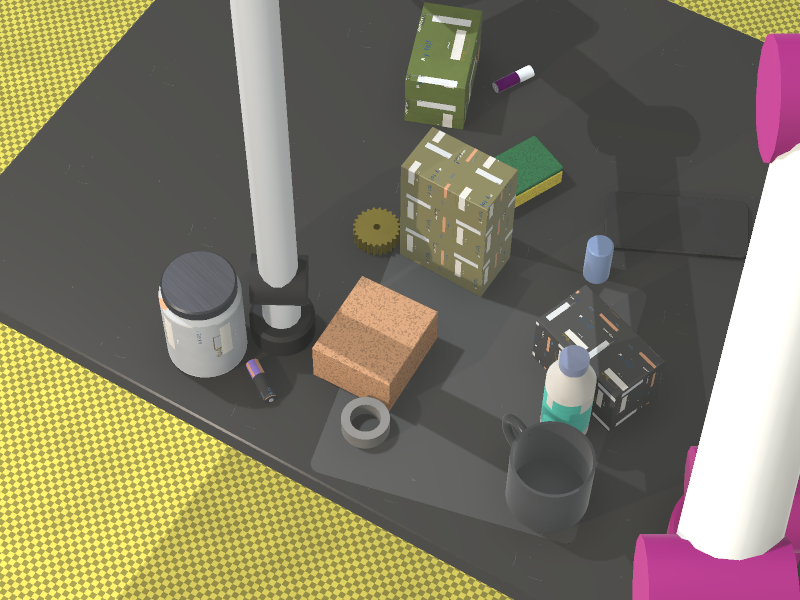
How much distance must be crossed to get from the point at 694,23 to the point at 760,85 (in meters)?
0.81

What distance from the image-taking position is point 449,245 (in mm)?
2027

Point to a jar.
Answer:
(203, 314)

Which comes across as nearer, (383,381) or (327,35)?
(383,381)

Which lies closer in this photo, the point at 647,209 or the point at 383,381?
the point at 383,381

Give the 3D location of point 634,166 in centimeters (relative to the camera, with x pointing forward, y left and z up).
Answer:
(216.9, -26.7, 15.2)

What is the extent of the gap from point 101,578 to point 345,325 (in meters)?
0.78

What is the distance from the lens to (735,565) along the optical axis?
1383 mm

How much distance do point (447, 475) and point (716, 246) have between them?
0.41 m

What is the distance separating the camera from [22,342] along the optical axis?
278.8 cm

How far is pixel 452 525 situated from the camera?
192.0 cm

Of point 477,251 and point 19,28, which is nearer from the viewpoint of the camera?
point 477,251

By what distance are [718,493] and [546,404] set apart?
0.54 m

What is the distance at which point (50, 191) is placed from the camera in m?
2.14

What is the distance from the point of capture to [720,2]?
10.363 feet

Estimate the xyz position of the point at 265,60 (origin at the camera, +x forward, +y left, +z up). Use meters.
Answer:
(1.628, 0.115, 0.205)

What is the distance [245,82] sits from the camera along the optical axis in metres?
1.66

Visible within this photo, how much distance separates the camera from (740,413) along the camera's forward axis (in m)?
1.40
